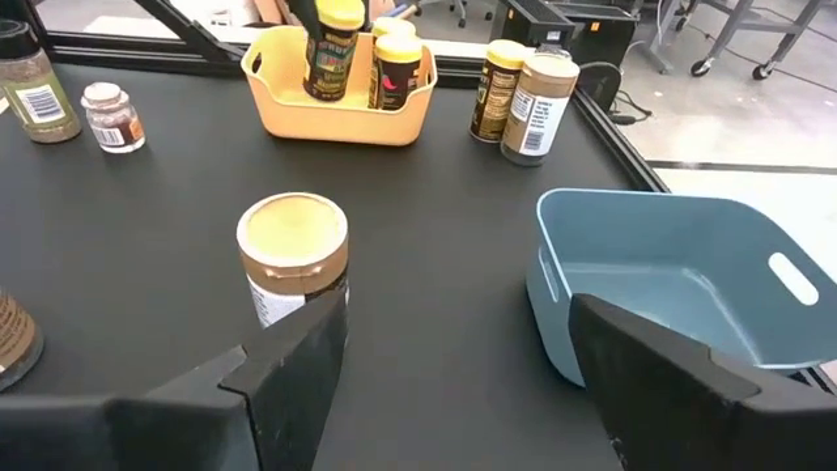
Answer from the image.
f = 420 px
sideways offset of the jar located at 13,343 from fingertips (cm; positive means right):
-25
the jar located at 13,343 depth value (cm):
25
hand-cam up/down offset from the tool axis to the jar located at 13,343 (cm; count down as positive):
9
